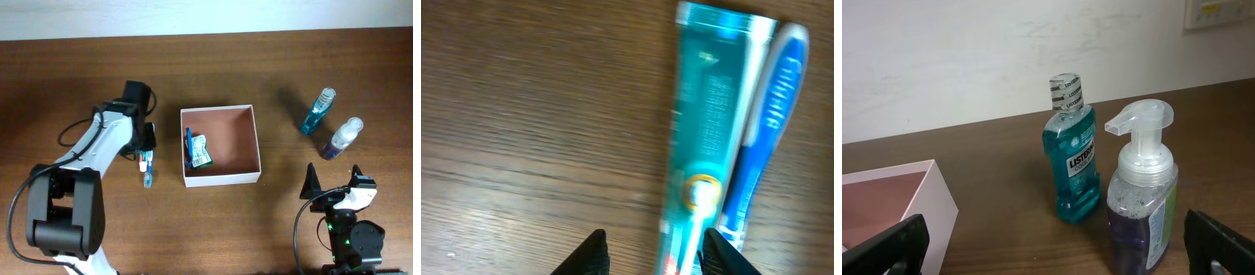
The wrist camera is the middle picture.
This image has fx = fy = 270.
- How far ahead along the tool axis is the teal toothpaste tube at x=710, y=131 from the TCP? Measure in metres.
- 0.026 metres forward.
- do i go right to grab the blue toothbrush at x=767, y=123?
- yes
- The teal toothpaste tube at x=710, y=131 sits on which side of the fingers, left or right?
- Right, I think.
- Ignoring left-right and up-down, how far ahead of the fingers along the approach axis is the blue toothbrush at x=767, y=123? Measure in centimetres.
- 2.8 centimetres or so.
